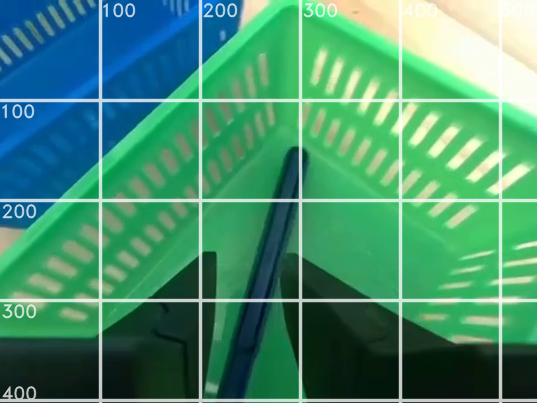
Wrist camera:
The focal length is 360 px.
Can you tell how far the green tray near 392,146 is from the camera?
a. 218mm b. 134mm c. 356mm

b.

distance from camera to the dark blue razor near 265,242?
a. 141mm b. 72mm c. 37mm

a.

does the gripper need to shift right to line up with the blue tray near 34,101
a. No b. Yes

a.

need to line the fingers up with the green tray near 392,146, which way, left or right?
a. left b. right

b.

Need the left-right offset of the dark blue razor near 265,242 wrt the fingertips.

right by 7mm

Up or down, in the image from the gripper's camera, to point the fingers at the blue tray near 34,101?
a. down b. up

b.

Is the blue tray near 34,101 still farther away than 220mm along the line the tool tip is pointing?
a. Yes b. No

b.

